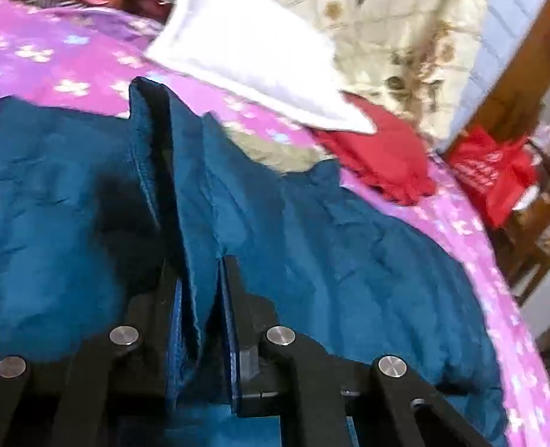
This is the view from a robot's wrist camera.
Report the depth value at the spot at pixel [474, 169]. In metres, please. Digits only.
1.27
Tell me which of the spot at pixel [359, 48] and the spot at pixel [256, 102] is more distant from the lens.
spot at pixel [359, 48]
farther from camera: the spot at pixel [272, 12] than the spot at pixel [491, 67]?
nope
How far away from the viewer does the spot at pixel [429, 233] sit in metres? Digits only.
0.66
how far between the spot at pixel [369, 43] and the spot at pixel [272, 12]
In metres, please. Digits only.
0.40
Report the depth value at the spot at pixel [369, 43]. In metres, please. Digits only.
0.96
how far is the spot at pixel [256, 102] from the spot at pixel [474, 169] in real life
In metres, please. Digits only.
1.07
